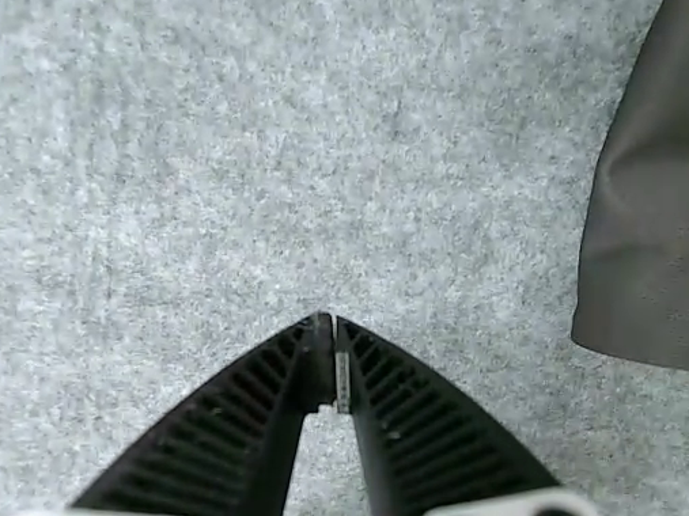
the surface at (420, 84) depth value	19 cm
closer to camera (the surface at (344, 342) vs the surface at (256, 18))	The surface at (344, 342)
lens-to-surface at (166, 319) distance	22 cm
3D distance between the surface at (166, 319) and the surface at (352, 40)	11 cm
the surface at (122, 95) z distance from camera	19 cm
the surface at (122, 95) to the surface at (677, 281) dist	19 cm
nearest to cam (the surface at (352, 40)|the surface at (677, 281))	The surface at (352, 40)
